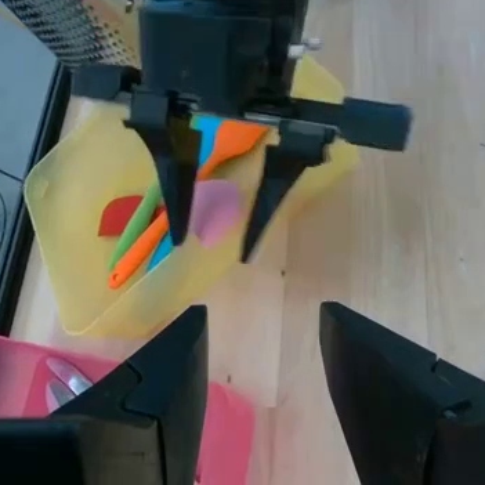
Question: State the lateral offset of the yellow tray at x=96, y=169 with respect to the gripper tips. Measure in centimeters. Answer in a sentence.
Answer: I need to move sideways to line up with the yellow tray, and the move is 12.7 centimeters to the left.

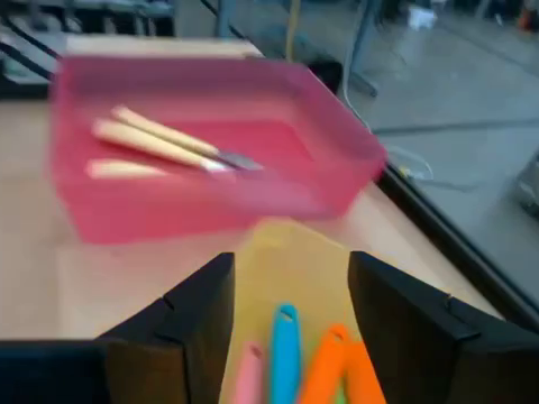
Question: State the lateral offset of the cream handle at x=165, y=132 with respect to the gripper tips. Measure in centimeters. Answer in a sentence.
Answer: I need to move sideways to line up with the cream handle at x=165, y=132, and the move is 9.4 centimeters to the left.

